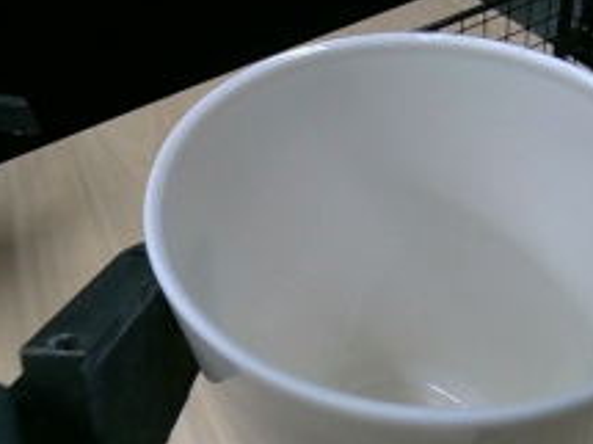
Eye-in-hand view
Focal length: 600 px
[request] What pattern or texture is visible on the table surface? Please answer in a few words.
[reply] Light wood grain
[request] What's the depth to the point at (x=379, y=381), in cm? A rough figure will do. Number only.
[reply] 14
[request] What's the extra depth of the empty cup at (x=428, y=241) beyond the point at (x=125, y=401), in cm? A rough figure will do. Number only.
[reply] 4
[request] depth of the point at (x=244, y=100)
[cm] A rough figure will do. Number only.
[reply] 8
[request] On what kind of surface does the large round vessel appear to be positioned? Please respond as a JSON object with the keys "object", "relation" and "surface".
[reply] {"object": "white cup", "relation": "on", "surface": "wooden table"}
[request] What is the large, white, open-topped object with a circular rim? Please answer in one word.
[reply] Cup
